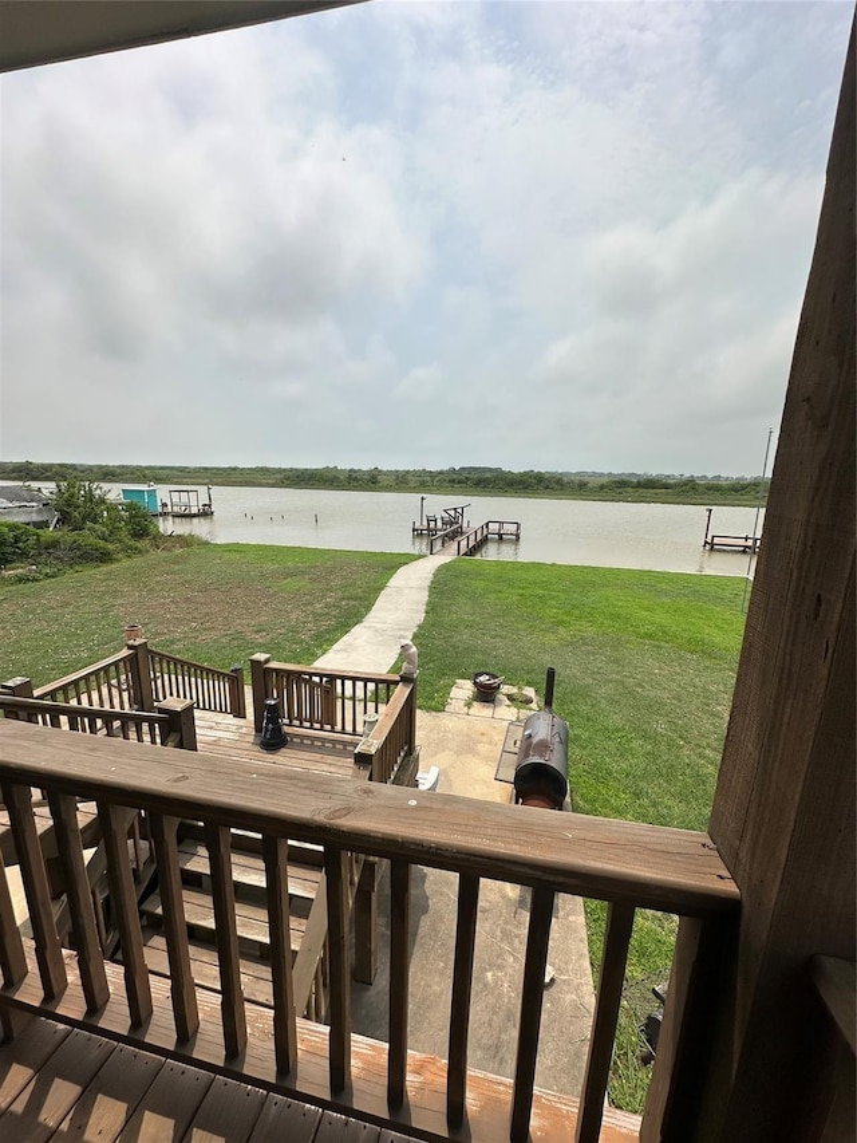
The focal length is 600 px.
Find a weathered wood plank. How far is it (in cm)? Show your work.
Location: (462, 997)
Edge pixels: (454, 1126), (468, 874)
Apparent size = sqrt((468 - 454)^2 + (1126 - 874)^2) = 252 px
True size: about 72.2 cm
Depth = focal length * true size / apparent size = 600 * 72.2 / 252 = 171.9 cm
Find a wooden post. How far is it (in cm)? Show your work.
Location: (338, 968)
Edge pixels: (335, 850), (340, 1091)
Apparent size = sqrt((340 - 335)^2 + (1091 - 850)^2) = 241 px
True size: about 71.1 cm
Depth = focal length * true size / apparent size = 600 * 71.1 / 241 = 177.0 cm
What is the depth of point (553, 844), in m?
1.579
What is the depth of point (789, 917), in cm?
142.1
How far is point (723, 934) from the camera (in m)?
1.536
